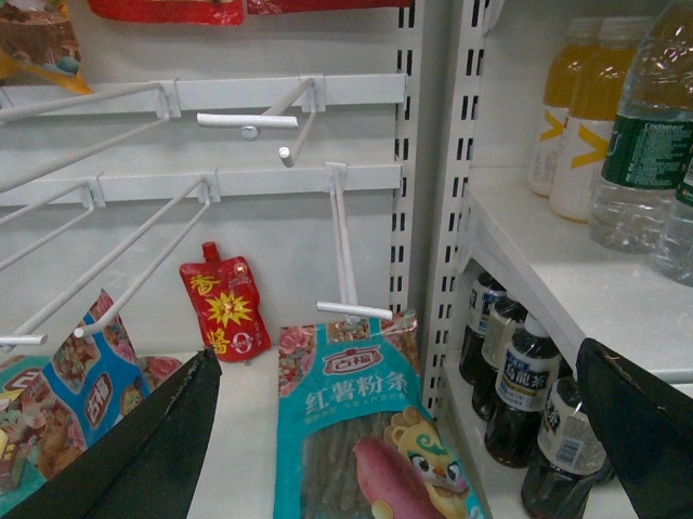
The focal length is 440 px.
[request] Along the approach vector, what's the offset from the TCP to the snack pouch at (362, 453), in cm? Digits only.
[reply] 20.7
